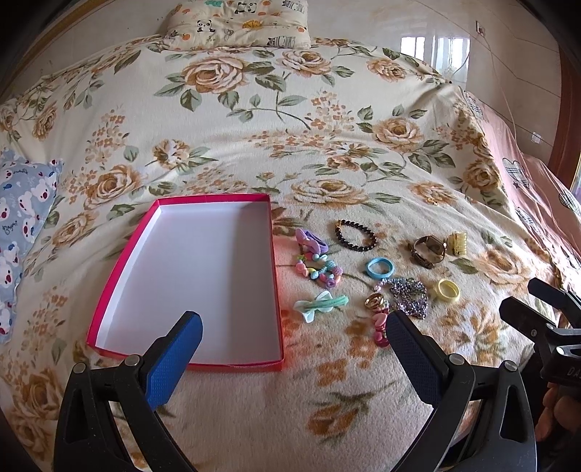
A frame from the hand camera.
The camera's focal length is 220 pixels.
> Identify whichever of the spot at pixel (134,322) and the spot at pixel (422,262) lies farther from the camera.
the spot at pixel (422,262)
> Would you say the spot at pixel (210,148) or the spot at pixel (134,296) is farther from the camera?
the spot at pixel (210,148)
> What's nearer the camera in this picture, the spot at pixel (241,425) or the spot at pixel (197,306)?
the spot at pixel (241,425)
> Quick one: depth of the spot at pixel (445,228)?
34.3cm
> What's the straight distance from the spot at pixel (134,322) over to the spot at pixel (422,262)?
38.6cm
